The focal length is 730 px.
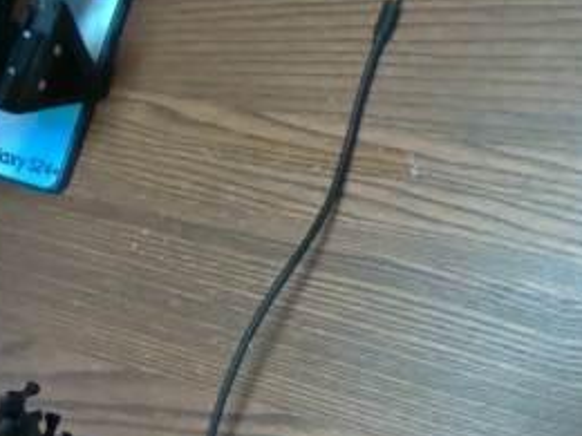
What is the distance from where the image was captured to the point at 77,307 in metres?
0.47

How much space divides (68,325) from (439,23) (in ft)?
0.94

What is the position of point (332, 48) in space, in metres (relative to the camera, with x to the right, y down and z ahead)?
(0.026, -0.100, 0.428)

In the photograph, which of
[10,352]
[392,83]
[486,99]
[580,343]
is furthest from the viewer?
[10,352]

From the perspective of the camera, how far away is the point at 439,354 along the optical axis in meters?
0.37

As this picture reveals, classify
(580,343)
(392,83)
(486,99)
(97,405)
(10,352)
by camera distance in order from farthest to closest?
(10,352) → (97,405) → (392,83) → (486,99) → (580,343)

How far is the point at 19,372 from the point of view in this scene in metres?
0.48

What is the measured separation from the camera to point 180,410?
0.43 m

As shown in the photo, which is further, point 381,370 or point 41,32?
point 41,32

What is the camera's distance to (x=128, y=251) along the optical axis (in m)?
0.47

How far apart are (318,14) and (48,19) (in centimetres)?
14.8

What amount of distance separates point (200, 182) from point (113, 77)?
10.0cm

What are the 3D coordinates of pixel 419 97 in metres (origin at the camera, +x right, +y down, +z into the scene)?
(0.073, -0.068, 0.400)

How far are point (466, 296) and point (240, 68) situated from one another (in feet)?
0.65

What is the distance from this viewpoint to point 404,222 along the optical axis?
39.3 cm

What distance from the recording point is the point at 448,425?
0.37m

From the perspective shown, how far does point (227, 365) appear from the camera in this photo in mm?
425

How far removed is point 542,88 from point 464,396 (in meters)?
0.17

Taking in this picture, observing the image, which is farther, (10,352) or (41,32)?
(10,352)

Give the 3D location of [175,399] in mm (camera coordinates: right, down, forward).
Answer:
(-62, 103, 435)

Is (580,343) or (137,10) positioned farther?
(137,10)

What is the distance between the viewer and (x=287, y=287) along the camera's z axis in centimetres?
41.6

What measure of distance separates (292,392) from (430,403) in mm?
78
